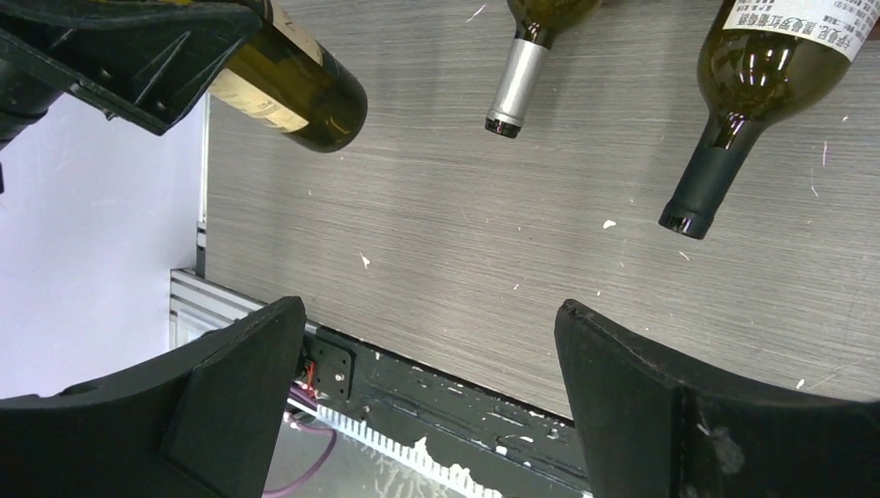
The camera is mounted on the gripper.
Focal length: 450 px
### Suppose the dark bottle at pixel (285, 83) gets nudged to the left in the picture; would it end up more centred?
no

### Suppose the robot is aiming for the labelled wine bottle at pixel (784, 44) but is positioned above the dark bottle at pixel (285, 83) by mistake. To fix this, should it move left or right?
right

